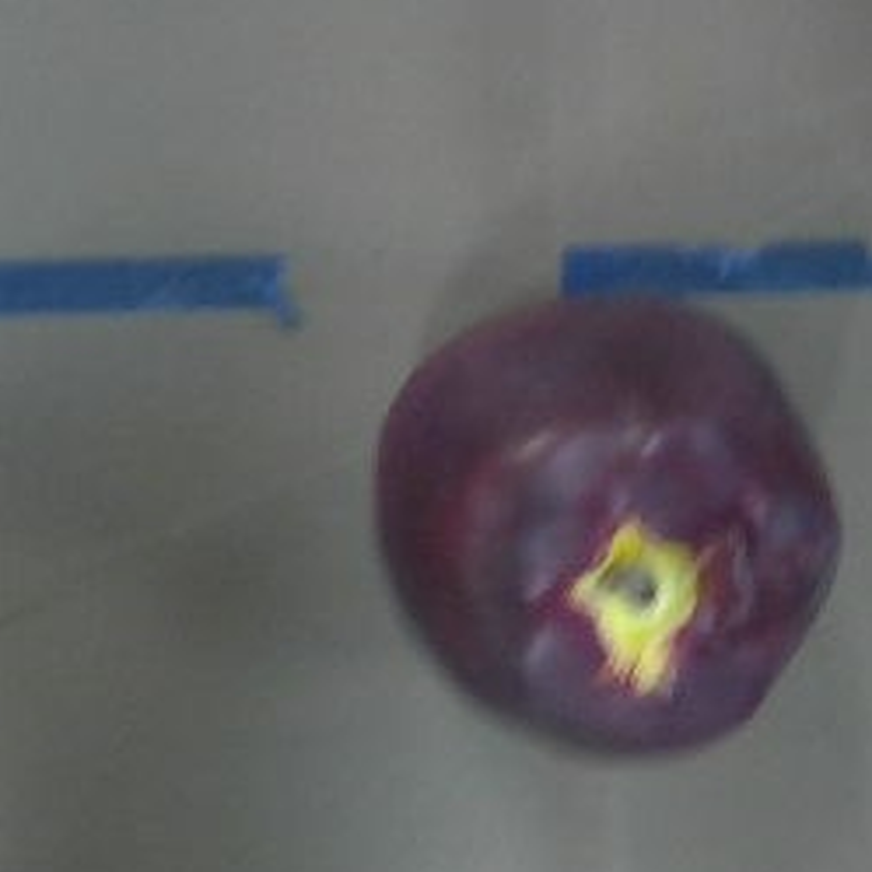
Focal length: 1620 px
The estimated width of the dark maroon apple at <604, 506> is eight centimetres.
The distance between the lens and the dark maroon apple at <604, 506> is twenty-six centimetres.
